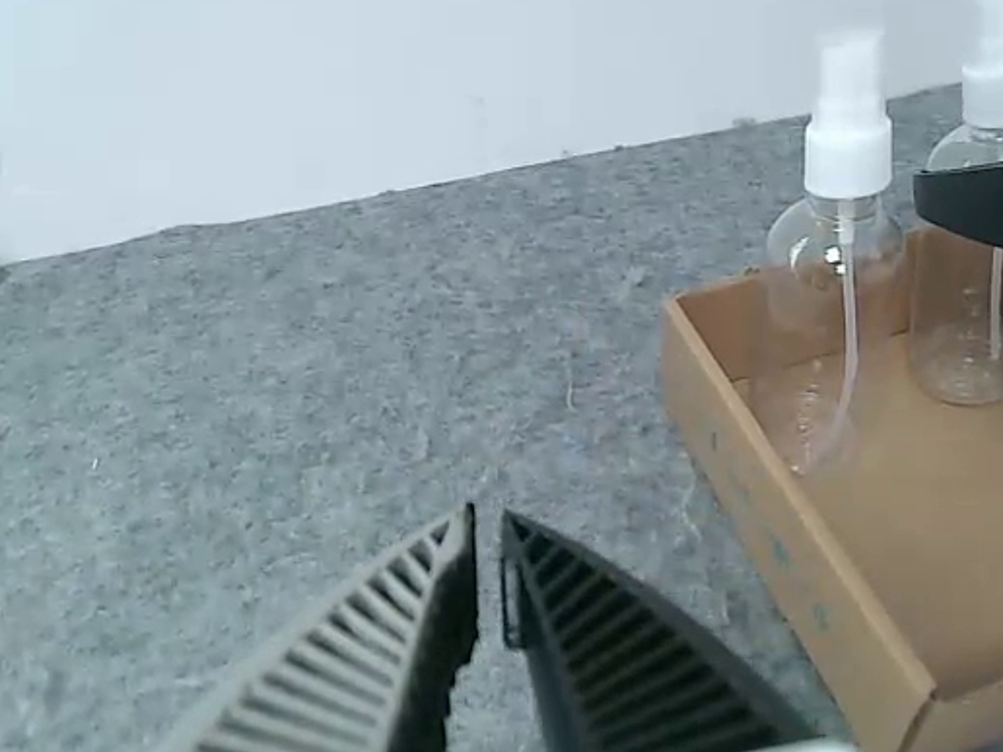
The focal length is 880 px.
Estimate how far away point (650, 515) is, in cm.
27.1
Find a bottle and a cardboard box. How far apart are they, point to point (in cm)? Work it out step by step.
Bottle: pixel (834, 245), depth ≈ 24.4 cm
Cardboard box: pixel (976, 585), depth ≈ 25.5 cm
Gap across the image ≈ 10.6 cm
Depth gap = 25.5 - 24.4 = 1.1 cm
Straight-line distance = √(gap across the image² + depth gap²) = √(10.6² + 1.1²) = 10.7 cm
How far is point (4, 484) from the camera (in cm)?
28.0
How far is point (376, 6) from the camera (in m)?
0.366
